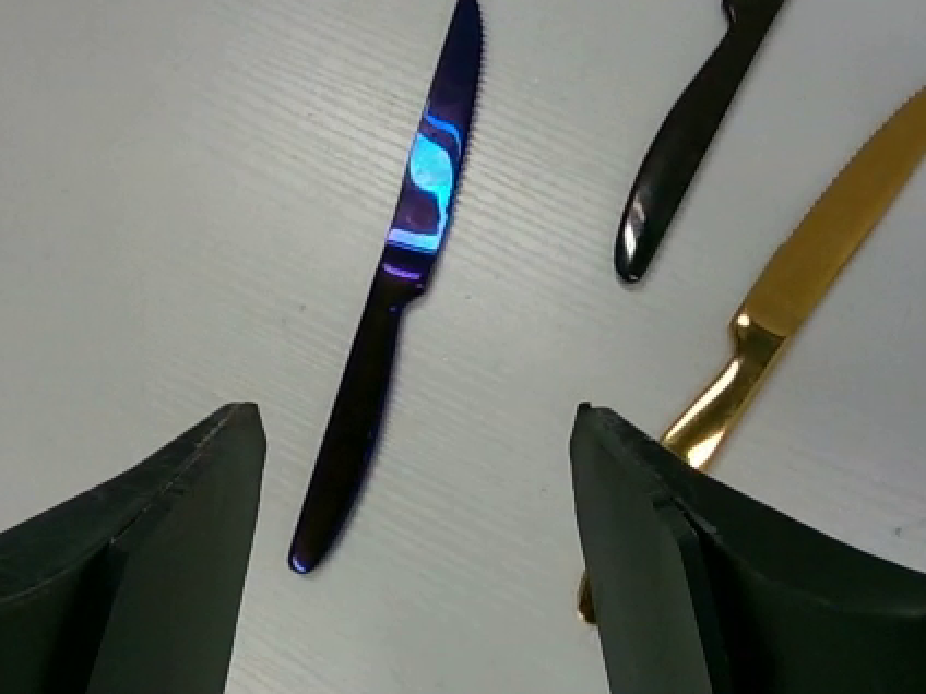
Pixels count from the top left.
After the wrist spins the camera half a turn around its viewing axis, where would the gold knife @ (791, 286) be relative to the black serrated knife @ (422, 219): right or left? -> left
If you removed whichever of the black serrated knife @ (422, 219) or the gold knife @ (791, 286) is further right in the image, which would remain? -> the black serrated knife
